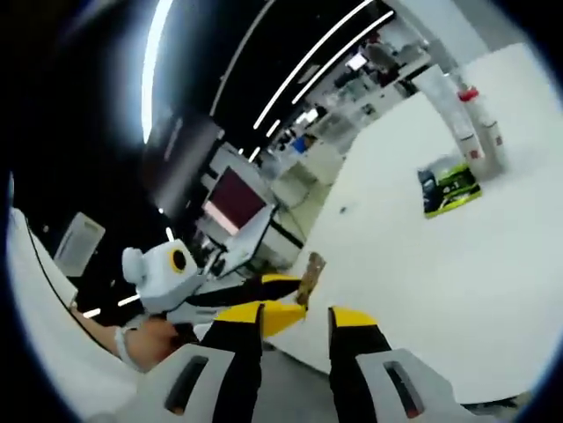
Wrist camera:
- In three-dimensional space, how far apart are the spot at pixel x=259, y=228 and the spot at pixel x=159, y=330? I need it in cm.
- about 53.3 centimetres
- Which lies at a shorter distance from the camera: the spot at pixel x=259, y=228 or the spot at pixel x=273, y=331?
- the spot at pixel x=273, y=331
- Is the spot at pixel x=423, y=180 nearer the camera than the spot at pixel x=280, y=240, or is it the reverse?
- the spot at pixel x=423, y=180
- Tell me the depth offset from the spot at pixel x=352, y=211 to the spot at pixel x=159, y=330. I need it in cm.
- about -35.5 centimetres
